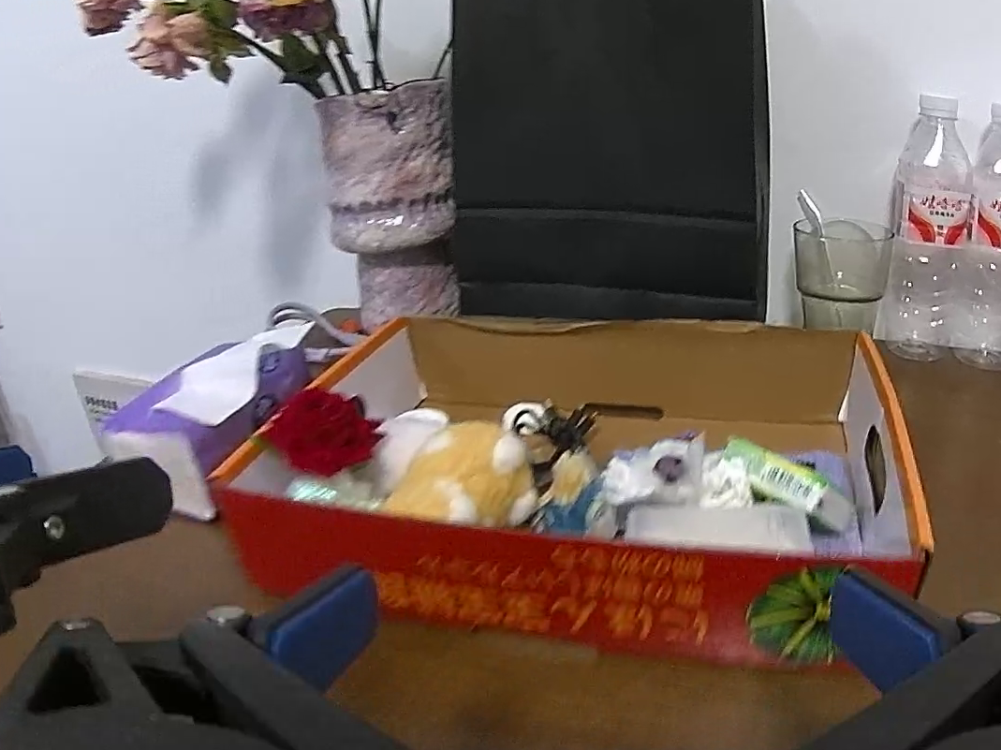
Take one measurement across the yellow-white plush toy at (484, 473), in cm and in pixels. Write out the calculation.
True size ≈ 6.6 cm
Endpoints: (407, 467), (532, 477)
Size in pixels = √((532 - 407)² + (477 - 467)²) = 125 px
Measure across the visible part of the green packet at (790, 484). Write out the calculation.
True size ≈ 7.5 cm
Endpoints: (723, 452), (853, 515)
Size in pixels = √((853 - 723)² + (515 - 452)²) = 144 px
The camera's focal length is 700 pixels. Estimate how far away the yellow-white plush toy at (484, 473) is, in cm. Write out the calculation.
Depth = focal length × true size / size in pixels = 700 × 6.6 / 125 = 37.0 cm
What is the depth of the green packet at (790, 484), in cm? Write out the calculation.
Depth = focal length × true size / size in pixels = 700 × 7.5 / 144 = 36.5 cm
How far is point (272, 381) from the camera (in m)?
0.432
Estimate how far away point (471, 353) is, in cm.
49.8
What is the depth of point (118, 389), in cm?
103.6
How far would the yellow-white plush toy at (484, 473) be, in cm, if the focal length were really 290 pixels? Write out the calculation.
Depth = focal length × true size / size in pixels = 290 × 6.6 / 125 = 15.3 cm
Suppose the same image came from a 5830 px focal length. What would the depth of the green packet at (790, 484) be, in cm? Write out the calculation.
Depth = focal length × true size / size in pixels = 5830 × 7.5 / 144 = 303.6 cm
